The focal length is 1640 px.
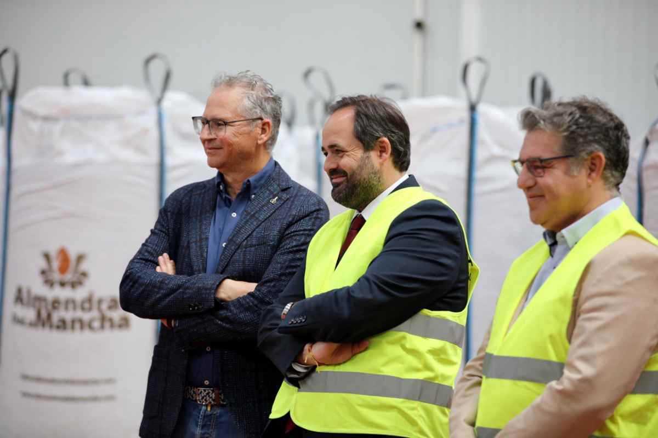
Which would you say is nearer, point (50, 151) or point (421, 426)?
point (421, 426)

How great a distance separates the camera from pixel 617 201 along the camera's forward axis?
3057 mm

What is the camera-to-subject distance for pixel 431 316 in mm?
3314

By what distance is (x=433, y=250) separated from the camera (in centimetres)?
329

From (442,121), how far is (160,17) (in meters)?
4.18

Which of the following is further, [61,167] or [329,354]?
[61,167]

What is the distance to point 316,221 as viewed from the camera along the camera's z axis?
4.20 m

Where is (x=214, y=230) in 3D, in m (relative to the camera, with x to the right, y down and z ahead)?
(-0.30, 0.03, 4.27)

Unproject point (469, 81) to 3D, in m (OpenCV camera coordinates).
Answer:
(0.78, -0.76, 9.09)

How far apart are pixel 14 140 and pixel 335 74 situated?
3.83 metres

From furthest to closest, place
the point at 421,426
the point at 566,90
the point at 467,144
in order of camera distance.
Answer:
the point at 566,90 > the point at 467,144 > the point at 421,426

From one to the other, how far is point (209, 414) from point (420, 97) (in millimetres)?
6223

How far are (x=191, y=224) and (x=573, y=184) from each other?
146 centimetres

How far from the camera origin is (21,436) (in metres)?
6.57

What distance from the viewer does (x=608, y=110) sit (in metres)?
3.08

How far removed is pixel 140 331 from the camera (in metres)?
6.56

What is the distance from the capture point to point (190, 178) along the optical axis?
21.7ft

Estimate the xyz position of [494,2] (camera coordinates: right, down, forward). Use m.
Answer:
(0.93, -1.22, 9.20)

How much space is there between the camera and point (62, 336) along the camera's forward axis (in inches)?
255

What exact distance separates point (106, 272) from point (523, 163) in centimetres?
352

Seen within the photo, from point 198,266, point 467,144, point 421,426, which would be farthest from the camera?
point 467,144

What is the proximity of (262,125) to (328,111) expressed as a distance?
1.50 feet

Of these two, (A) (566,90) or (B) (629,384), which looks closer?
(B) (629,384)
